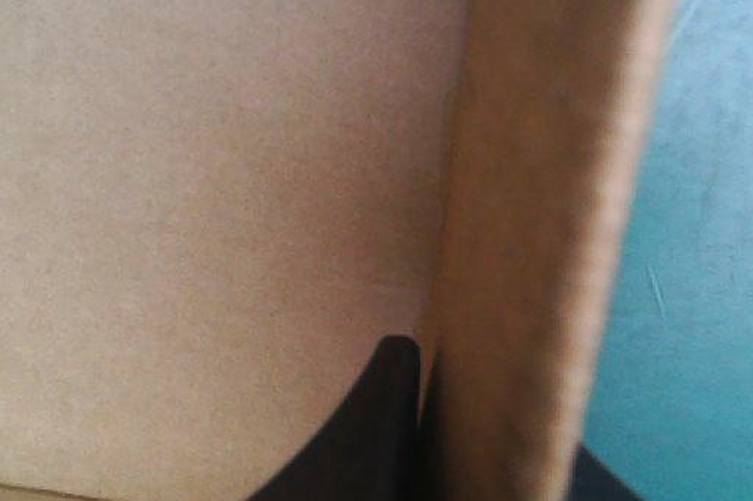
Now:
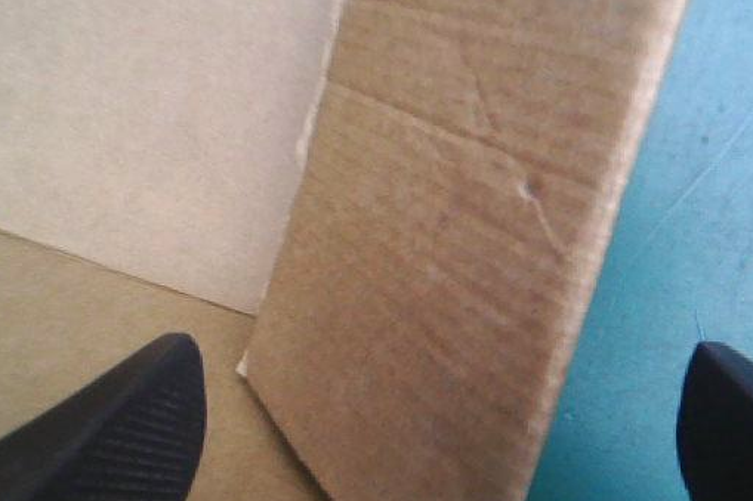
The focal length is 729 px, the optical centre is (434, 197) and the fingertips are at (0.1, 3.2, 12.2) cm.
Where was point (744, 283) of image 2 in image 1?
[710, 221]
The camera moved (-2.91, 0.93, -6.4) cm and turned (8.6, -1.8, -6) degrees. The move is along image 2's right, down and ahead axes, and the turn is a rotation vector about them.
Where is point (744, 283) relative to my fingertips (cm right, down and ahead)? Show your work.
Same point in image 1: (710, 221)
Lens distortion: small
Corrected for the turn = (710, 221) rotated by (-8.6, 1.8, 6) degrees = (732, 364)
Shift in y = 364 - 283 = 81 px
Pixels from centre = 364 - 197 = 167 px
Depth = (focal length × move down - pixels from centre × move ahead) / shift = (729 × 0.93 - 167 × (-6.4)) / 81 = (677.97 - (-1068.8)) / 81 = 1746.77 / 81 = 21.6 cm
Right of the camera = (x - centre x) × depth / focal length = (744 - 434) × 21.6 / 729 = 9.2 cm
Down from the camera = (y - centre y) × depth / focal length = (283 - 197) × 21.6 / 729 = 2.5 cm
From the fingertips = (right, down, depth) - fingertips = (9.2, 2.5, 21.6) - (0.1, 3.2, 12.2) = (9.1, -0.7, 9.4) cm
Between the fingers? no
